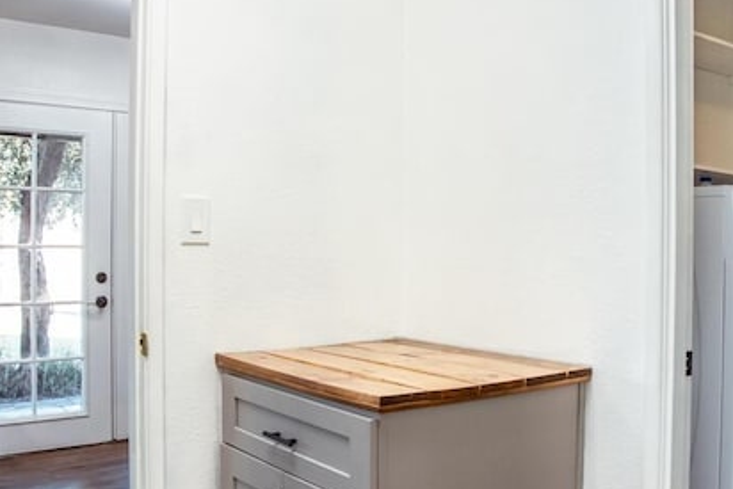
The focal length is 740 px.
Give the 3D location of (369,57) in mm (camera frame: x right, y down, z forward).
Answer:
(11, -571, 2275)

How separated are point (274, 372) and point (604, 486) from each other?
81 centimetres

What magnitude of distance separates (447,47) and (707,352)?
3.75ft

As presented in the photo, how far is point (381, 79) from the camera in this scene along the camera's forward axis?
7.56ft

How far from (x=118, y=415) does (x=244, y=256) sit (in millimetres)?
2936

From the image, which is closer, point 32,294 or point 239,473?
point 239,473

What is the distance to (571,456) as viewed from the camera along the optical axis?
5.63 feet

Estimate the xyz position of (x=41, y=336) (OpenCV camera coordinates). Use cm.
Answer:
(-184, 53, 434)

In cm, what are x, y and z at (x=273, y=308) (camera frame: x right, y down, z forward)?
(-26, 18, 207)

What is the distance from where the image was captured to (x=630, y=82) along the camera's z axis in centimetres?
168

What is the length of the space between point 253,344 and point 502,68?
1.02 meters

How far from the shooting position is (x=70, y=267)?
4.41 m

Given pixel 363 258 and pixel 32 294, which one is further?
pixel 32 294

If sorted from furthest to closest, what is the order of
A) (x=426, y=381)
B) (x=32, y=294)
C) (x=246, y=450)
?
(x=32, y=294), (x=246, y=450), (x=426, y=381)

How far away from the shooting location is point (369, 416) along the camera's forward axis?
1.42m

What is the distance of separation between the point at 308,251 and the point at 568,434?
34.6 inches

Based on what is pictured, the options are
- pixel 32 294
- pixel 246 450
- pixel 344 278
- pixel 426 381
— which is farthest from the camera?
pixel 32 294

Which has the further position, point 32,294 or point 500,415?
point 32,294

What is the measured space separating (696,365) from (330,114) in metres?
1.26

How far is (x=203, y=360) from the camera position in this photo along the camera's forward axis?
1.95m

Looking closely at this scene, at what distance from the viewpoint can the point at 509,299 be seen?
1.98 m

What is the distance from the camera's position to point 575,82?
1.81 m

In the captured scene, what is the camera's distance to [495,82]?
204cm
